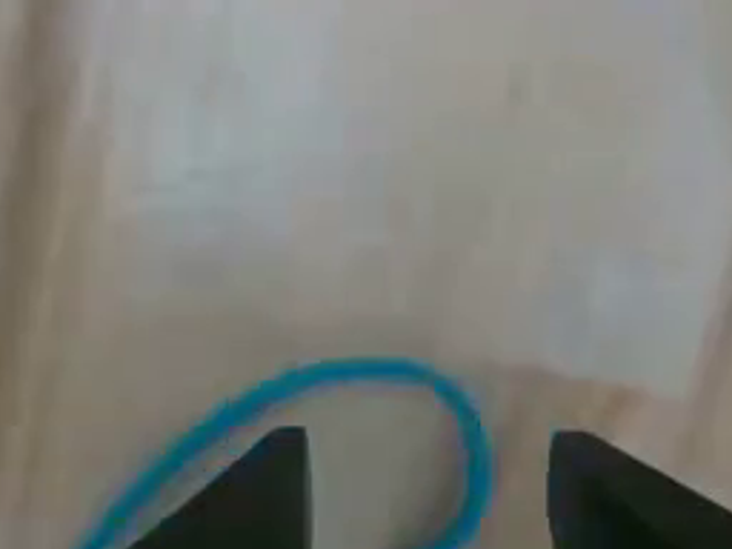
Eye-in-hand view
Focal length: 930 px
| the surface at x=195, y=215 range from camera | 0.110 meters |
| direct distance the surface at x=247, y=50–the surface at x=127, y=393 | 0.043 meters |
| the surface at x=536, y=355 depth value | 0.130 meters |
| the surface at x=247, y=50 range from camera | 0.110 meters |
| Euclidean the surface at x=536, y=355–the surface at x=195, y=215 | 0.052 meters |
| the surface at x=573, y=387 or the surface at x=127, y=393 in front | the surface at x=127, y=393 |
